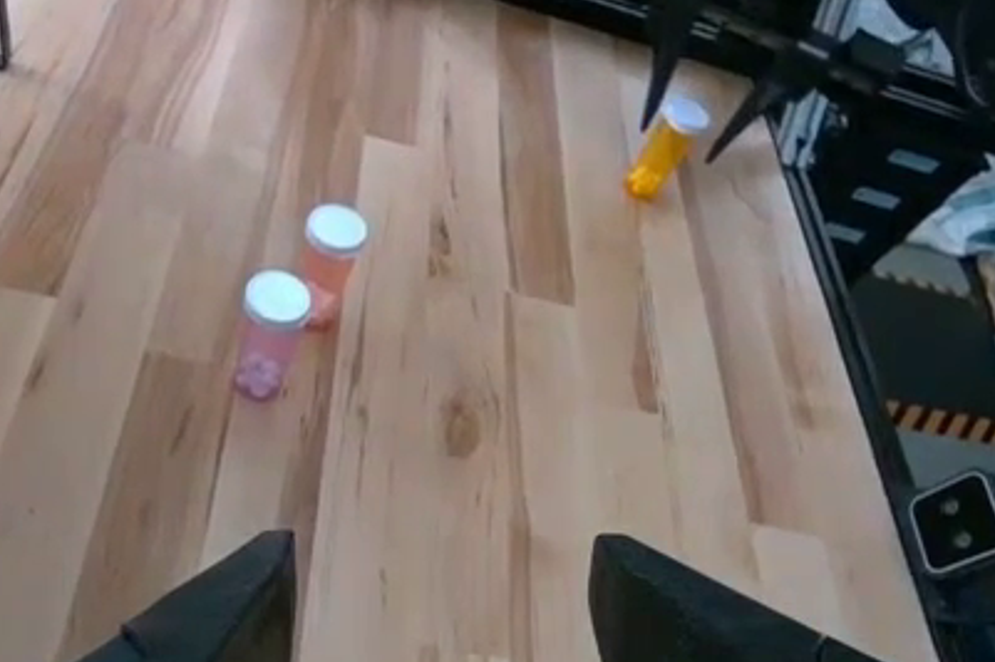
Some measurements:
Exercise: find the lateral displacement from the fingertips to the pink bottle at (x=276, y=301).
left 5.4 cm
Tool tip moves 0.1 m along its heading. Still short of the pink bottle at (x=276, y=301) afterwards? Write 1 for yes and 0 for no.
1
